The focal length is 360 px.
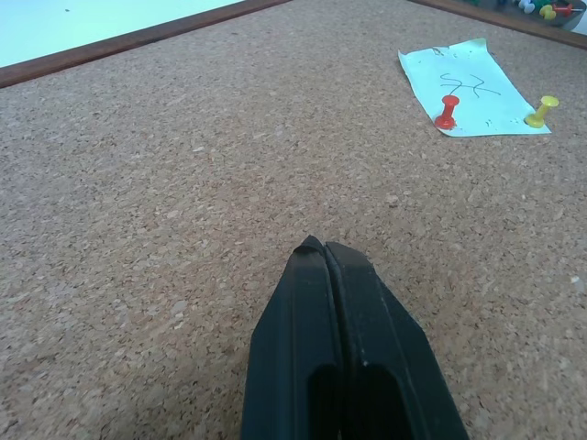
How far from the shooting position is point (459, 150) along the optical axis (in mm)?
148

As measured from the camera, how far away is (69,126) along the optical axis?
0.15 metres

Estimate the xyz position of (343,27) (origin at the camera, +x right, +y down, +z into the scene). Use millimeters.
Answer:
(32, -133, 236)

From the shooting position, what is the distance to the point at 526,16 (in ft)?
0.87

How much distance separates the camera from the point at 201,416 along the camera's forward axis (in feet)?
0.27

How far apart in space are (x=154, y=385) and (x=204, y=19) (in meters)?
0.23

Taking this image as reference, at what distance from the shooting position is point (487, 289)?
0.344 feet

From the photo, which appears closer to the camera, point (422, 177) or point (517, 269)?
point (517, 269)

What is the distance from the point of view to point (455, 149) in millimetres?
149

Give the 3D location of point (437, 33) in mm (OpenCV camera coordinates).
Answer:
(93, -128, 234)

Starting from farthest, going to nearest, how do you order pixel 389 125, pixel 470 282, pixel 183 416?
1. pixel 389 125
2. pixel 470 282
3. pixel 183 416

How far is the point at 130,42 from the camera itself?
205 mm

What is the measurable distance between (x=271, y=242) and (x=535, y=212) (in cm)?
9.3

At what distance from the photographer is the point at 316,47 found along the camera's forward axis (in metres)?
0.21

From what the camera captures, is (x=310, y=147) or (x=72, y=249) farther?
(x=310, y=147)

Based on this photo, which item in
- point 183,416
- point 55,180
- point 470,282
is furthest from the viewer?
point 55,180

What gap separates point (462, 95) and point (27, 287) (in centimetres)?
19.5

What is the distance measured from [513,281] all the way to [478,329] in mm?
22

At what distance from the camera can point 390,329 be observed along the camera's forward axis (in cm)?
6.6

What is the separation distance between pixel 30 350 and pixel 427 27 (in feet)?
0.90

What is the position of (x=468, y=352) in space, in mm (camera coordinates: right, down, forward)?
(44, 32, 92)

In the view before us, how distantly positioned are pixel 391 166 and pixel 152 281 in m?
0.10

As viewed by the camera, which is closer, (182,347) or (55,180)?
(182,347)
